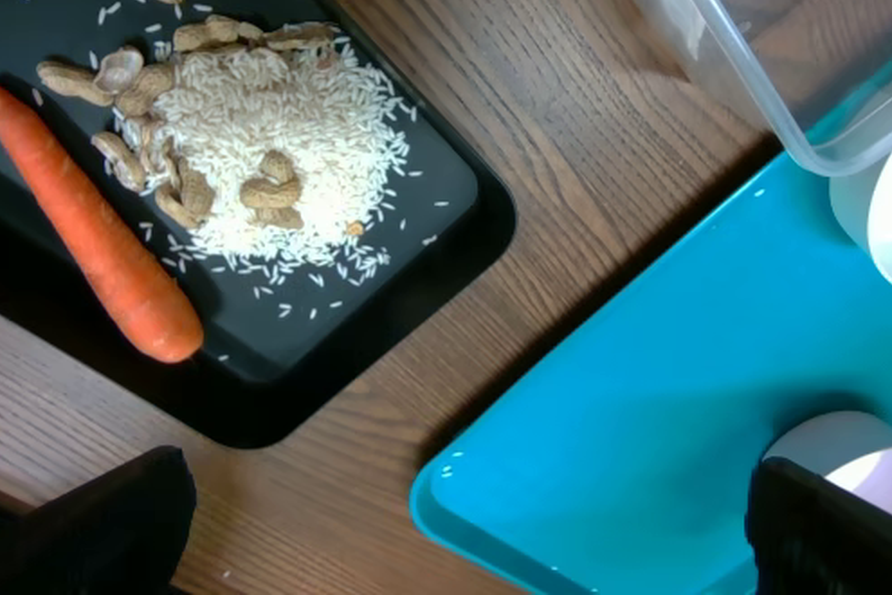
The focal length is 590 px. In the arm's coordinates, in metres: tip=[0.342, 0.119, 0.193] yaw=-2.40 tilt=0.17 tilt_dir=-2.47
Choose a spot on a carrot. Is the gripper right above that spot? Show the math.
Carrot: at (92, 226)
Where the gripper would land: (402, 154)
Gap right in the picture ≈ -0.132 m
Gap up in the picture ≈ -0.023 m
Picture right, in the arm's axes = (cos(yaw), sin(yaw)) = (cos(-2.40), sin(-2.40)) = (-0.737, -0.675)
Picture up, in the arm's axes = (-sin(yaw), cos(yaw)) = (0.675, -0.737)
Move = gap right · picture right + gap up · picture up = -0.132 · (-0.737, -0.675) + (-0.023) · (0.675, -0.737) = (0.082, 0.106) m
Goal = tip + move = (0.342, 0.119) + (0.082, 0.106) = (0.424, 0.225) m
Length of the move = √(0.082² + 0.106²) = 0.134 m
Lined up (within 0.02 m)? 0.134 ≥ 0.02, so no
